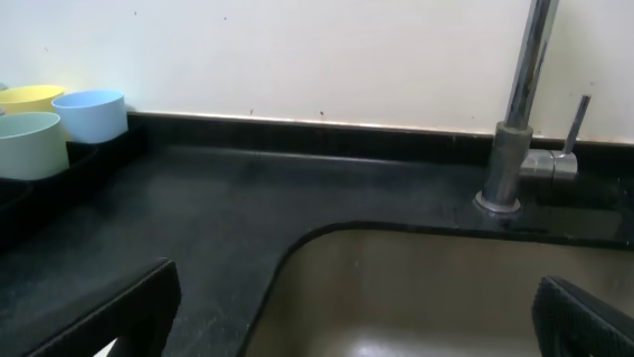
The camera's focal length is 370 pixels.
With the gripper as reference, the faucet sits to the right.
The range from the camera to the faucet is 0.373m.
